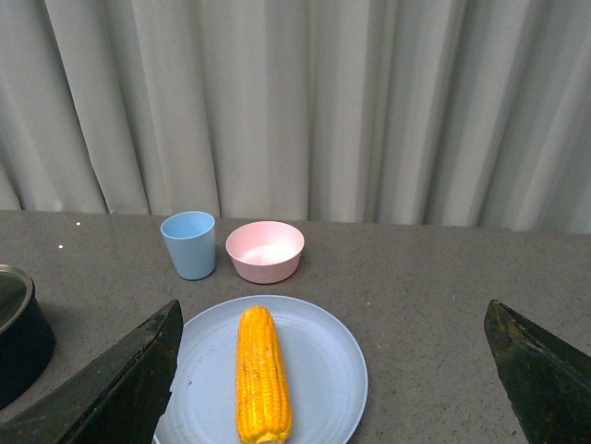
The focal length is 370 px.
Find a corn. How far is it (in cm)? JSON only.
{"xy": [263, 406], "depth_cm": 32.6}
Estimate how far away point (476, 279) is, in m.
0.557
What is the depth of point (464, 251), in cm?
62.7
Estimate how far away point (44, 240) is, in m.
0.657
